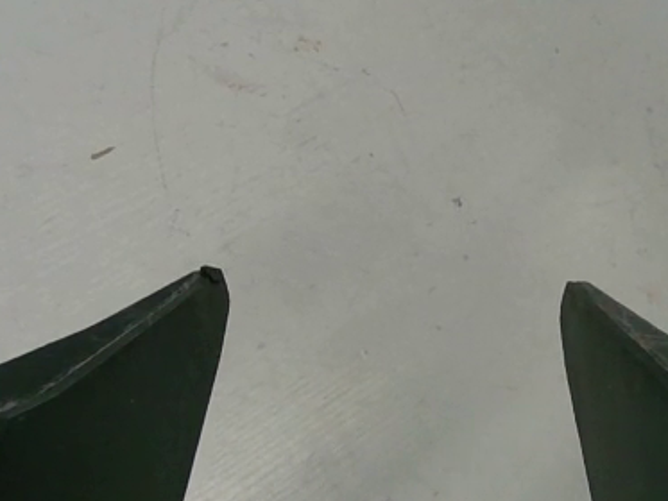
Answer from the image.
Question: closer to camera: the surface at 334,430 or the surface at 634,29?
Answer: the surface at 334,430

Question: Would you say the surface at 616,163 sits under 28 cm away from the camera? Yes or no?
Answer: no

Question: The surface at 17,426: less than 10 cm from camera? Yes or no?
Answer: yes

Question: Depth to the surface at 124,263, please. Answer in centimeters.
Answer: 35.2 cm

